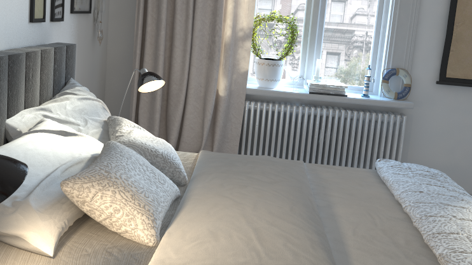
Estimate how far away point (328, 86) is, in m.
4.105
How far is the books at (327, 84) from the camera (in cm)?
411.2
